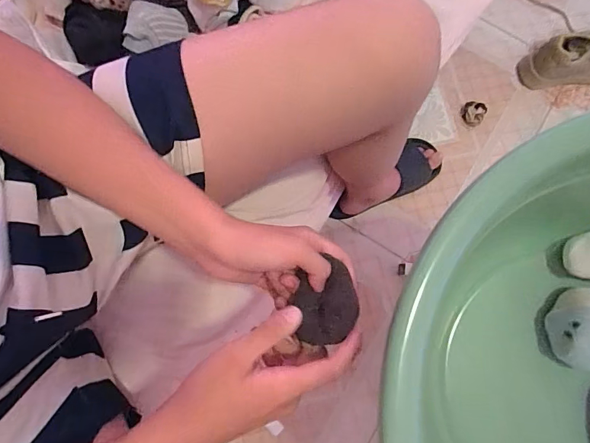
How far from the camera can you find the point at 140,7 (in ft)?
1.514

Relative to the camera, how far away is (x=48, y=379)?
1.245 ft

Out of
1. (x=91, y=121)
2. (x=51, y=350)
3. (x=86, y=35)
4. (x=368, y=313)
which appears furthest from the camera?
(x=368, y=313)

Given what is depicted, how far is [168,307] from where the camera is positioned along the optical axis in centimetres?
47.5

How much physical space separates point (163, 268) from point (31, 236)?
152 mm

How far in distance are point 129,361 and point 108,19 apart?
40.5 cm

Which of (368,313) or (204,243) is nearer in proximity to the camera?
(204,243)

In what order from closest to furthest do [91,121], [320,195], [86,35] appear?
[91,121] → [86,35] → [320,195]

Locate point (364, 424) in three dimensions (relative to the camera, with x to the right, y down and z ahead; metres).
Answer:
(0.138, 0.402, 0.779)

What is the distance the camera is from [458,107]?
914mm

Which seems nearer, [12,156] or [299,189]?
[12,156]

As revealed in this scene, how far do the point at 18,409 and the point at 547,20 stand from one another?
1.225m

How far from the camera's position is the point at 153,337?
0.469 metres

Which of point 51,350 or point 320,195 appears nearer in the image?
point 51,350

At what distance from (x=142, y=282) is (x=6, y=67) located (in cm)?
26.1

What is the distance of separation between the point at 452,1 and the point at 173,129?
0.475 m

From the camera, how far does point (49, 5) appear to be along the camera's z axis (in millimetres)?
546

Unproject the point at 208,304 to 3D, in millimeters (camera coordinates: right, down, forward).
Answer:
(-106, 101, 483)

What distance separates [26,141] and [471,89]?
0.906 metres

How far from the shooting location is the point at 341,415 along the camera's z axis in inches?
30.94

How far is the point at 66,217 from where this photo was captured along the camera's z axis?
365 mm

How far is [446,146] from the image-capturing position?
0.911 meters

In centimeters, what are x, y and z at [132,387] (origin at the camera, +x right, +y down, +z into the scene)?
(-19.1, 19.5, 46.4)
